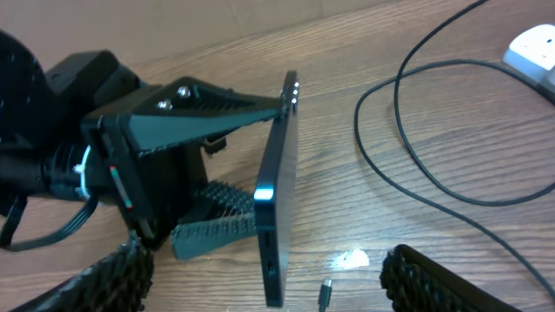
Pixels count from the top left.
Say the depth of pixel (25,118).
about 157 mm
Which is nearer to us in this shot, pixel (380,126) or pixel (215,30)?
pixel (380,126)
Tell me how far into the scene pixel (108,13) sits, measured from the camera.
about 454 mm
